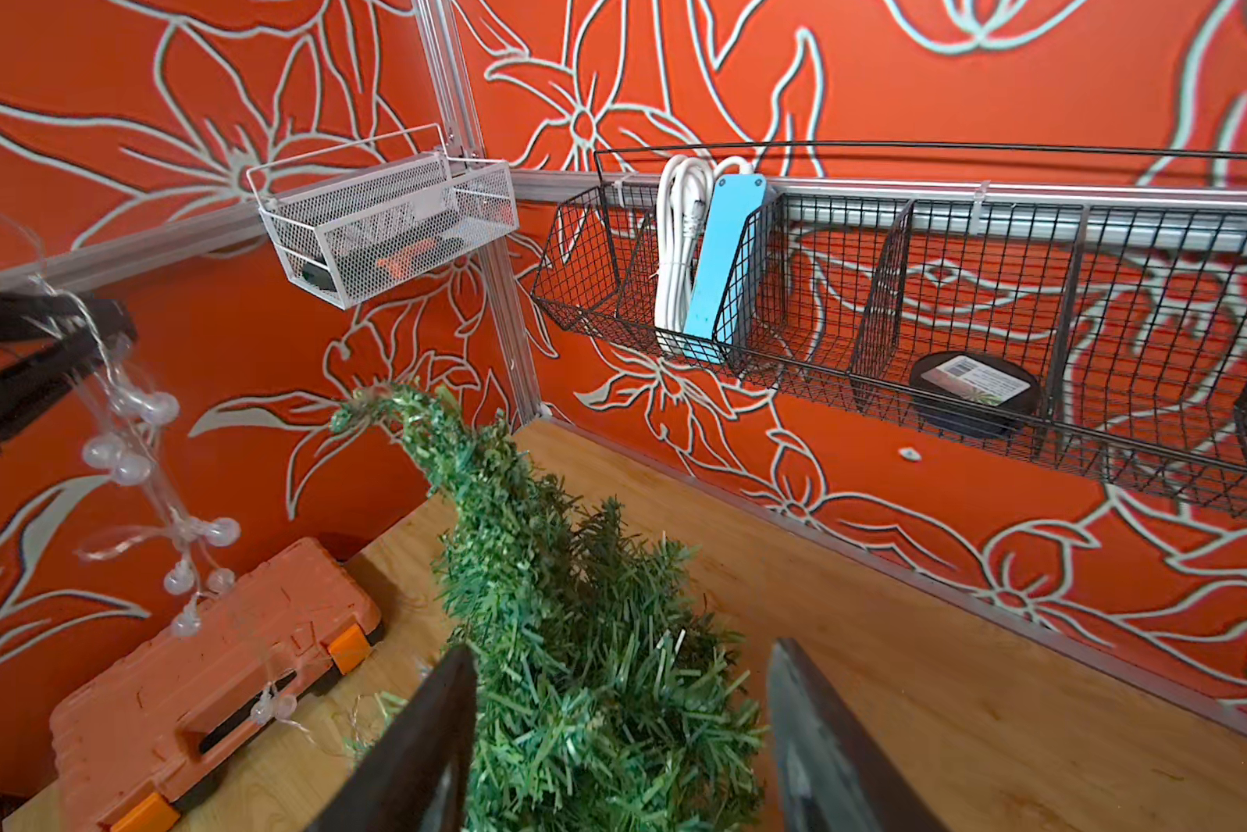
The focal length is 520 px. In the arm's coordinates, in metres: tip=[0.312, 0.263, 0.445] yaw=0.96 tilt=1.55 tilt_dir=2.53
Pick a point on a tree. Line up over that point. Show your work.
Tree: pixel (564, 601)
Where the gripper would land: below the picture
Offset right in the picture ≈ -0.038 m
Offset up in the picture ≈ 0.096 m
Picture right, in the arm's axes = (cos(yaw), sin(yaw)) = (cos(0.96), sin(0.96)) = (0.574, 0.819)
Picture up, in the arm's axes = (-sin(yaw), cos(yaw)) = (-0.819, 0.574)
Move = offset right · picture right + offset up · picture up = -0.038 · (0.574, 0.819) + 0.096 · (-0.819, 0.574) = (-0.100, 0.024) m
Goal = tip + move = (0.312, 0.263) + (-0.100, 0.024) = (0.212, 0.287) m
Length of the move = √((-0.100)² + 0.024²) = 0.103 m
Lined up before moving (within 0.02 m)? 0.103 ≥ 0.02, so no
